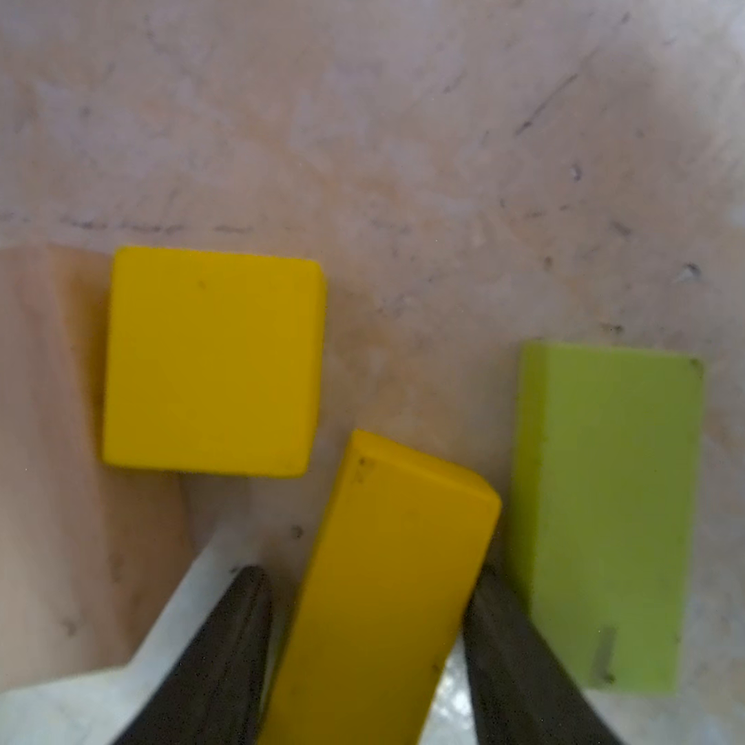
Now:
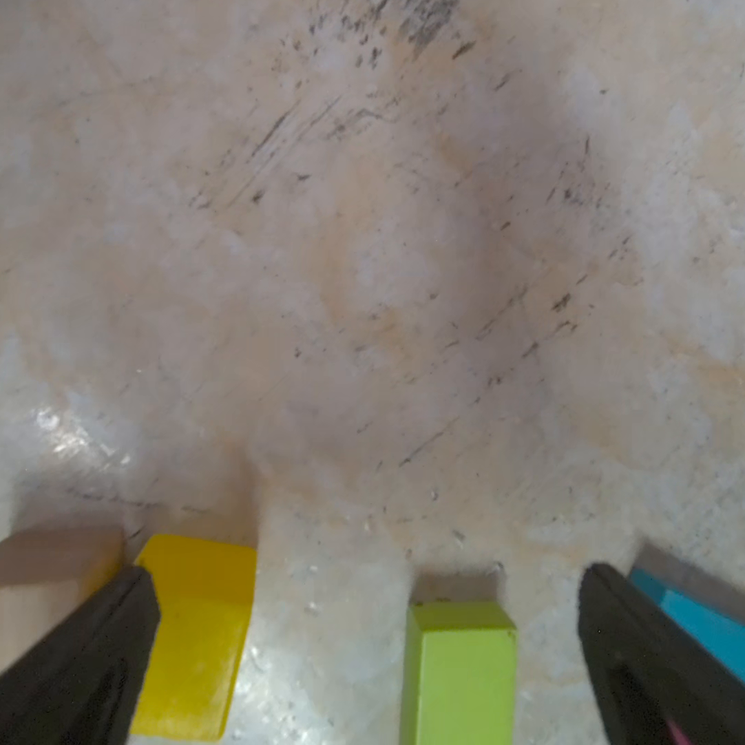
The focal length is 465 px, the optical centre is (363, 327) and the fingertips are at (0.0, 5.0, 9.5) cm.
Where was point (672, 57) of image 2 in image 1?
out of view
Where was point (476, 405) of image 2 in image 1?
[625, 26]
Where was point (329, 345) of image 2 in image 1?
out of view
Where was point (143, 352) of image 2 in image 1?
[125, 17]
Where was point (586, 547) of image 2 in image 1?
out of view
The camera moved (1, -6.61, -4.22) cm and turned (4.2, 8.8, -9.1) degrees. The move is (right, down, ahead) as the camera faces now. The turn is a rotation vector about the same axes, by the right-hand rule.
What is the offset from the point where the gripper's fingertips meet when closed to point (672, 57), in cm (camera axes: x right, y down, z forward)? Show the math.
Match in image 1: out of view, so can't triangulate
Depth by eye ≈ 16.4 cm
Right of the camera ≈ 10.9 cm
Down from the camera ≈ -8.9 cm
Offset = (right, down, depth) − fingertips = (10.9, -8.9, 16.4) − (0.0, 5.0, 9.5) = (10.9, -13.9, 6.9) cm
Would the fingertips close on that exact spot? no
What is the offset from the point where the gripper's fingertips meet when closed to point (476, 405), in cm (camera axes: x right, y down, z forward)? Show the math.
Match in image 1: (625, 26)
Lens distortion: small
Without the rotation = (625, 26) rotated by (-4.2, -8.8, 9.1) degrees = (566, 126)
Shift in y = 126 − 405 = -279 px
Pixels from centre = 126 − 327 = -201 px
Depth = (focal length × move down − pixels from centre × move ahead) / shift = (465 × (-6.61) − (-201) × (-4.22)) / (-279) = (-3073.65 − 848.22) / (-279) = -3921.87 / (-279) = 14.1 cm
Right of the camera ≈ 3.4 cm
Down from the camera ≈ 2.2 cm
Offset = (right, down, depth) − fingertips = (3.4, 2.2, 14.1) − (0.0, 5.0, 9.5) = (3.4, -2.8, 4.6) cm
Would the fingertips close on that exact spot? no
